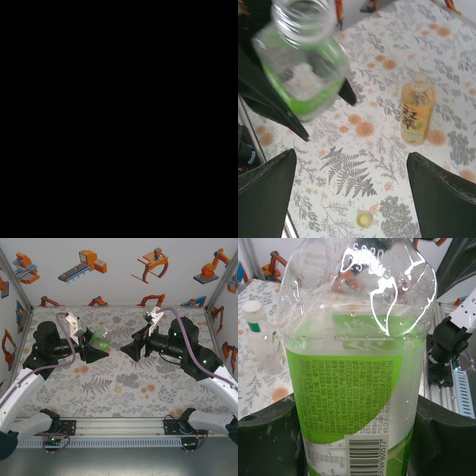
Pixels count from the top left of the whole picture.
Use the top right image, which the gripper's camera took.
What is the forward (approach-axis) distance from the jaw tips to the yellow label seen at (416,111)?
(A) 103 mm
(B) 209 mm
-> (B)
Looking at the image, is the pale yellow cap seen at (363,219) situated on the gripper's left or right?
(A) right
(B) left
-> (A)
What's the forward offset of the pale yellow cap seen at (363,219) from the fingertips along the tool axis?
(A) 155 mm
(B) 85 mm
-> (B)
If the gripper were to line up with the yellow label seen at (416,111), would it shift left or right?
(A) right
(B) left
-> (A)
